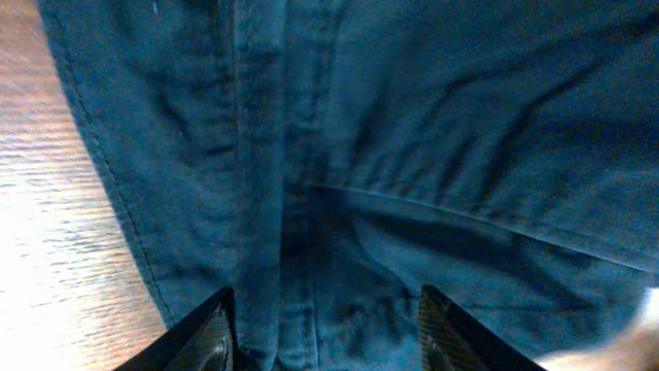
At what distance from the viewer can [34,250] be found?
9.6 cm

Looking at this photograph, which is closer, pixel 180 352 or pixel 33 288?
pixel 180 352

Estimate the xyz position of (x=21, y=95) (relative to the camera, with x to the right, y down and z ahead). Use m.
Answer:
(-0.076, -0.022, 0.081)

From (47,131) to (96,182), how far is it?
0.057 ft

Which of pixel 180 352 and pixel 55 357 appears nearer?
pixel 180 352

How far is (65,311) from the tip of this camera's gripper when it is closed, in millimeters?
84

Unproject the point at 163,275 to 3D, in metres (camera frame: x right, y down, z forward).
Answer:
(-0.056, 0.030, 0.110)

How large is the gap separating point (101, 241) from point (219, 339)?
5.2cm

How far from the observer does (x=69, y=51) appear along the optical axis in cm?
8.1

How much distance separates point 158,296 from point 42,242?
37 mm

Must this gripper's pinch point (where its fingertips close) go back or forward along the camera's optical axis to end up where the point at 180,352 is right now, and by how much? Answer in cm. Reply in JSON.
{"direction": "back", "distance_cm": 3.4}

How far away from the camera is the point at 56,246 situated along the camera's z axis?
97 mm

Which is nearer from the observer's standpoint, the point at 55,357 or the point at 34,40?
the point at 34,40

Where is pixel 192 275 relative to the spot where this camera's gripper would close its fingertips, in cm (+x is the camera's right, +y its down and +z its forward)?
(-4.6, -0.4, 1.6)

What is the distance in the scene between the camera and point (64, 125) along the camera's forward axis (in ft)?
0.288

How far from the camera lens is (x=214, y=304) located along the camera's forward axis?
81 millimetres

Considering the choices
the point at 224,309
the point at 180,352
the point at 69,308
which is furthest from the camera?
the point at 69,308

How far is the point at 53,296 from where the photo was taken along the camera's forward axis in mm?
102

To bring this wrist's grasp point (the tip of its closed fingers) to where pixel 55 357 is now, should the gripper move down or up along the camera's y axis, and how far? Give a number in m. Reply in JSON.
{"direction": "down", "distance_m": 0.023}

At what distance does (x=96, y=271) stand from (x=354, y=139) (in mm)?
92

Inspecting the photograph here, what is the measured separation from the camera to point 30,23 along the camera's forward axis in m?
0.076

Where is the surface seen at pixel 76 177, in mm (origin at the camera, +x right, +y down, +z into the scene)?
(-71, -2, 93)

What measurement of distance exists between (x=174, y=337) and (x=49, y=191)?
0.060 meters

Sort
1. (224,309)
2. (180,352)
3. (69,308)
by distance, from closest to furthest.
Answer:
(180,352)
(224,309)
(69,308)

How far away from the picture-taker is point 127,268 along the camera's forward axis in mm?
107

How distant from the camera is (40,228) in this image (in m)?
0.094

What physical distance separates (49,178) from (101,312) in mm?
48
